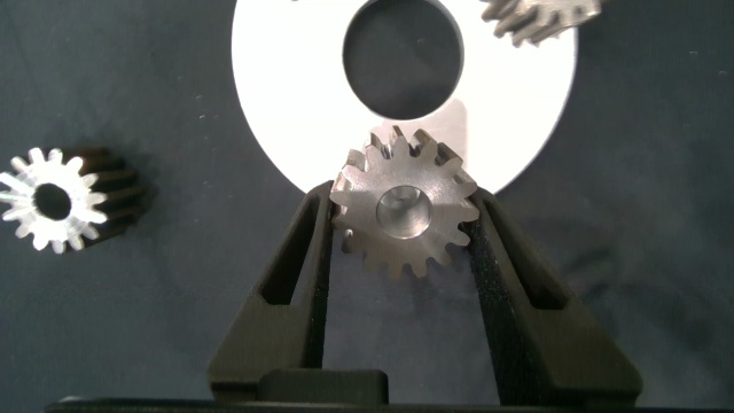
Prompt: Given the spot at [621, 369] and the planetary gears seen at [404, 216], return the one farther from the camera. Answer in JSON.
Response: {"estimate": "planetary gears seen at [404, 216]"}

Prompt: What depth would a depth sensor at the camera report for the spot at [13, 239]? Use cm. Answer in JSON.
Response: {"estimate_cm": 17.3}

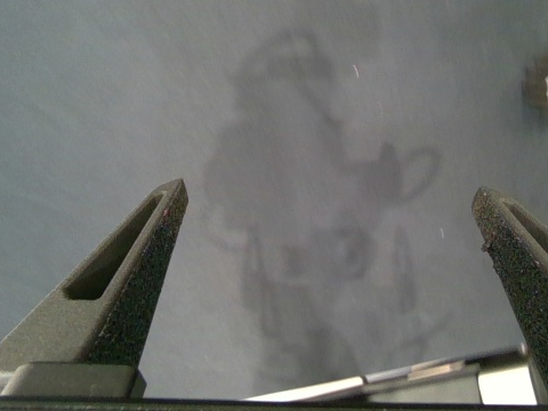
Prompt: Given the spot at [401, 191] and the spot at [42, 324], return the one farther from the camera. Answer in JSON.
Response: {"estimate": "spot at [401, 191]"}

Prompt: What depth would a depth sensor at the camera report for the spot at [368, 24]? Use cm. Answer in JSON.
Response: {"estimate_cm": 21.9}

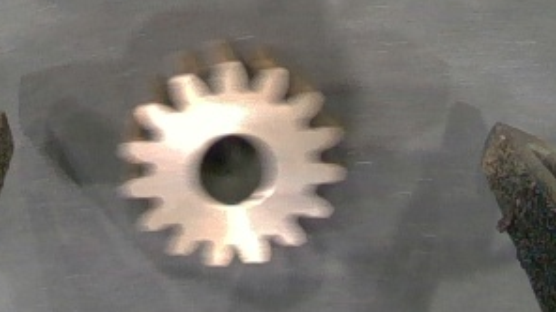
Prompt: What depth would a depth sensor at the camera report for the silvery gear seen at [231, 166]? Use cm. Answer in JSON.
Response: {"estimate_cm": 12.6}

